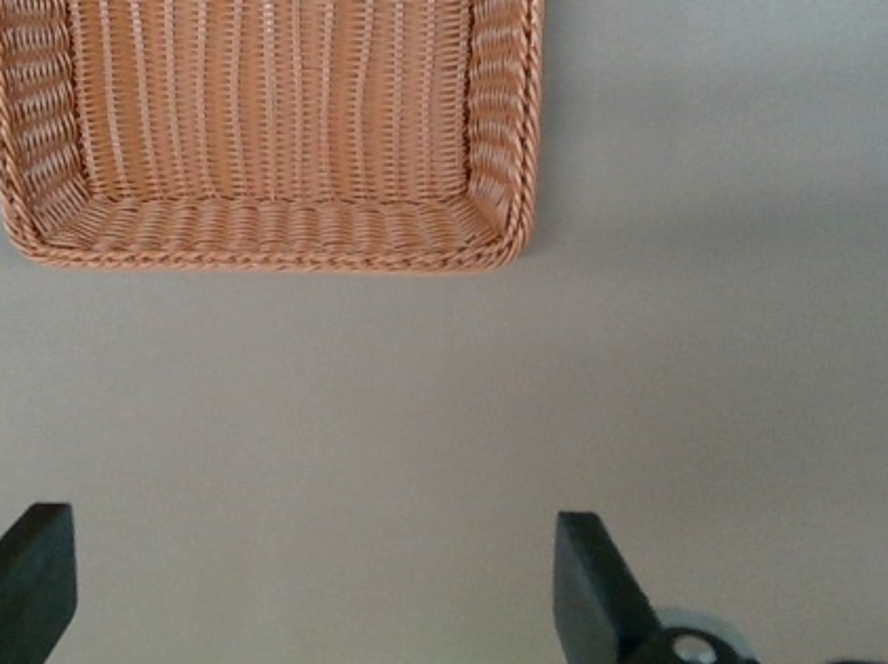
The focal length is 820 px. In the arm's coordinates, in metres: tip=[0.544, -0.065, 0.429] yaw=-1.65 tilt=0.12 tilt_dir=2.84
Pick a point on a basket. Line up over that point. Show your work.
Basket: at (256, 68)
Going straight down, the gripper lands at: (368, 214)
Gap right in the image ≈ -0.074 m
Gap up in the image ≈ 0.100 m
Image right, in the arm's axes = (cos(yaw), sin(yaw)) = (cos(-1.65), sin(-1.65)) = (-0.079, -0.997)
Image up, in the arm's axes = (-sin(yaw), cos(yaw)) = (0.997, -0.079)
Move = gap right × image right + gap up × image up = -0.074 × (-0.079, -0.997) + 0.100 × (0.997, -0.079) = (0.106, 0.066) m
New position = tip + move = (0.544, -0.065) + (0.106, 0.066) = (0.650, 0.001) m
Distance to move = √(0.106² + 0.066²) = 0.125 m
Lined up already (within 0.02 m)? 0.125 ≥ 0.02, so no
